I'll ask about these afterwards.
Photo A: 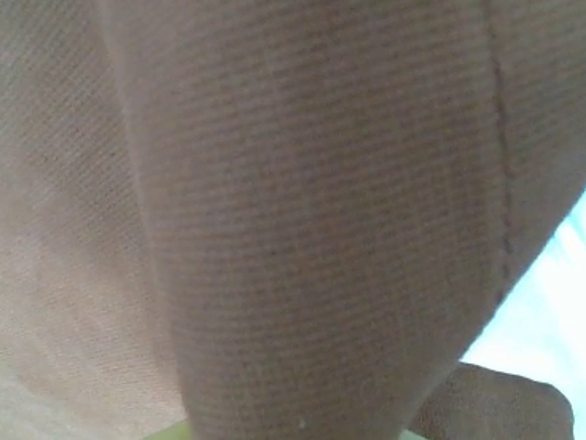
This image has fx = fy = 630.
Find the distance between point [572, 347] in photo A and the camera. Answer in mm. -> 309
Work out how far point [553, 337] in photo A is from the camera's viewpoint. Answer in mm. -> 307
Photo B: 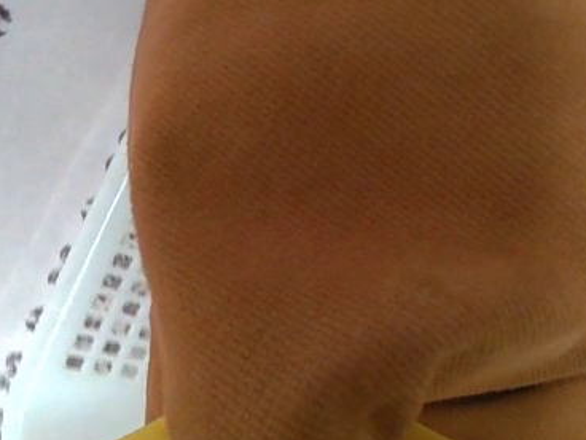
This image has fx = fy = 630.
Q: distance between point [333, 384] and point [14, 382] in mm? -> 257
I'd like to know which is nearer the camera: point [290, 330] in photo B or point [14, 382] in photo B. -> point [290, 330] in photo B
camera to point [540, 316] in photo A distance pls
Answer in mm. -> 305
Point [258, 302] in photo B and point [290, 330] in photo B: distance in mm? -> 5
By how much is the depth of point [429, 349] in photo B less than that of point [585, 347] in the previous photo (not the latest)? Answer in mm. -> 242
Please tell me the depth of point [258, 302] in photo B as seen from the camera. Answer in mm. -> 66
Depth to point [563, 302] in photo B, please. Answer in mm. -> 79
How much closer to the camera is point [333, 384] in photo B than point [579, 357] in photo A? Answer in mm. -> 248
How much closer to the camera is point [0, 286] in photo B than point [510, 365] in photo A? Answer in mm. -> 43
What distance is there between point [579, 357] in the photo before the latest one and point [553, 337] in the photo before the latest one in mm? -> 17
